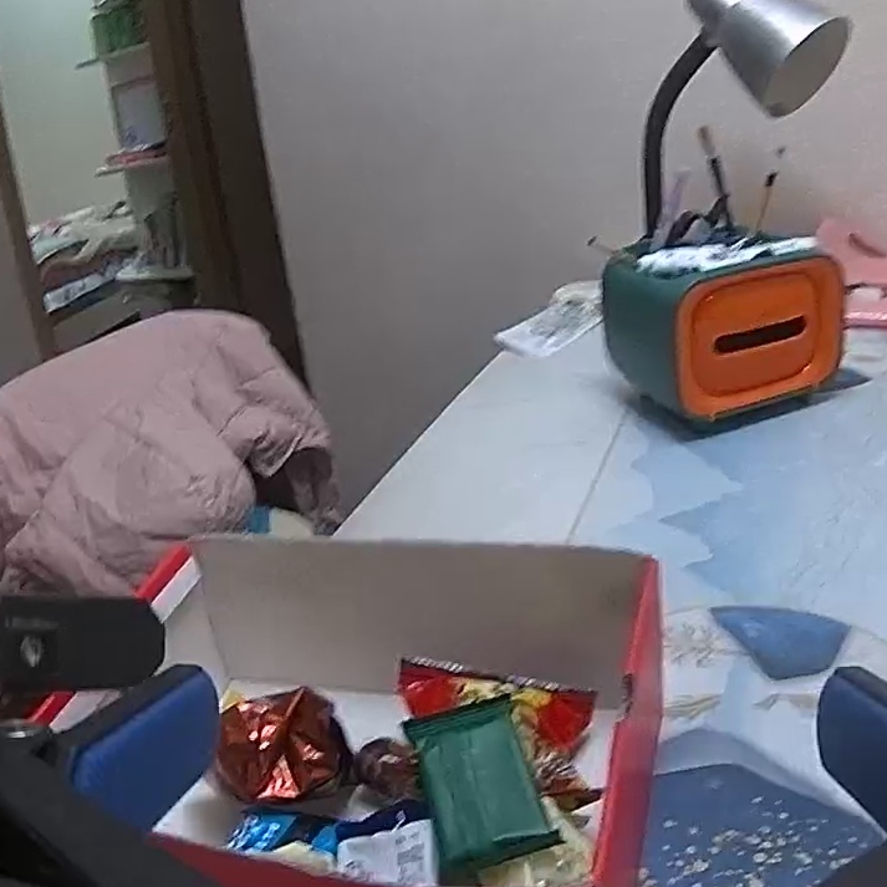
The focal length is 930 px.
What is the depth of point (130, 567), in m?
1.018
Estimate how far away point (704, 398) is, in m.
0.784
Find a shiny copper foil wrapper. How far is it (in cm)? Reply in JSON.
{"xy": [281, 749], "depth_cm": 42.8}
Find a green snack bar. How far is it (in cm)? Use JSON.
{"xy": [489, 816], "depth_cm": 36.3}
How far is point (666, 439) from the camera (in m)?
0.807
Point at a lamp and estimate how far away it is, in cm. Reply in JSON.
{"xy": [779, 41], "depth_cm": 82.8}
